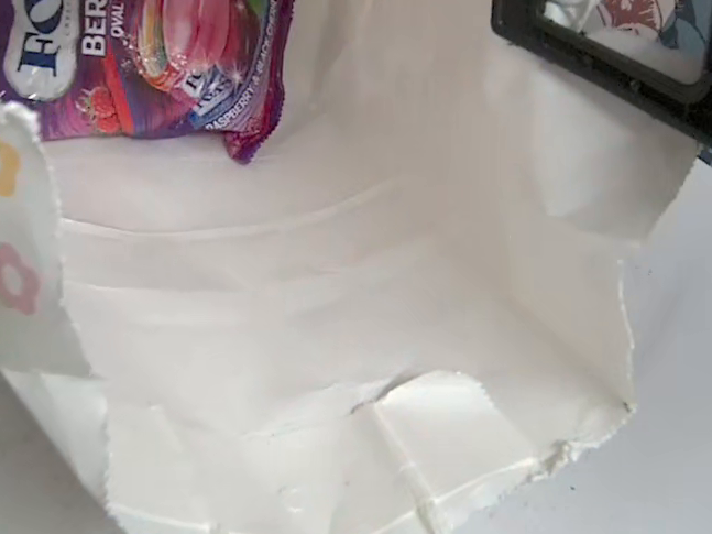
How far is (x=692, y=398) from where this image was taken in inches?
14.54

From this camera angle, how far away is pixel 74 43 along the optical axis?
0.309 m

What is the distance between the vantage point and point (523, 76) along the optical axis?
9.40 inches

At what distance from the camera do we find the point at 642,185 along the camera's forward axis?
219 mm

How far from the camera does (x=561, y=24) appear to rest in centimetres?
21.6

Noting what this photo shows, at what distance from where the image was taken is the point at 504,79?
24.8cm

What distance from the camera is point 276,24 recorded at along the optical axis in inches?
13.83

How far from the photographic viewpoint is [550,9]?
0.217 meters

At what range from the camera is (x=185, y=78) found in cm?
33.3
